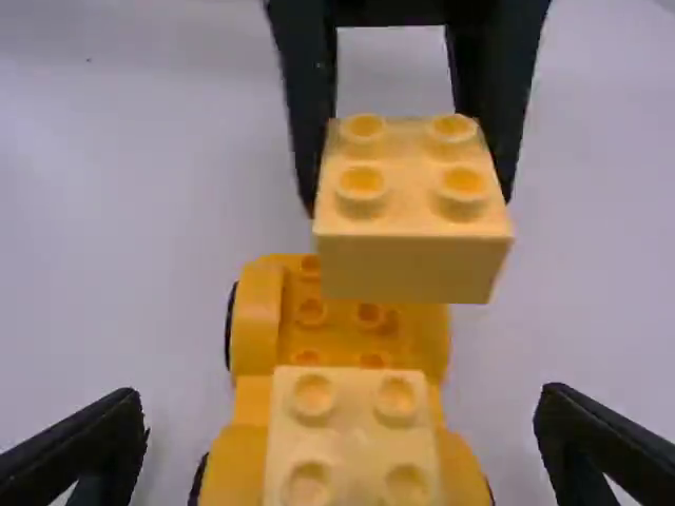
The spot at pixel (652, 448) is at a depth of 0.063 meters.
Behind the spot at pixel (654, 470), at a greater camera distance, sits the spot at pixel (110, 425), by 0.021 meters.
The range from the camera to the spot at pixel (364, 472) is 0.071 meters.
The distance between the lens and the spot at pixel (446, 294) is 0.080 meters.
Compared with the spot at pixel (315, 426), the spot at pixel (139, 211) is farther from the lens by 0.090 meters.
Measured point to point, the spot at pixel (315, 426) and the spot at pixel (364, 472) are 0.012 meters apart.
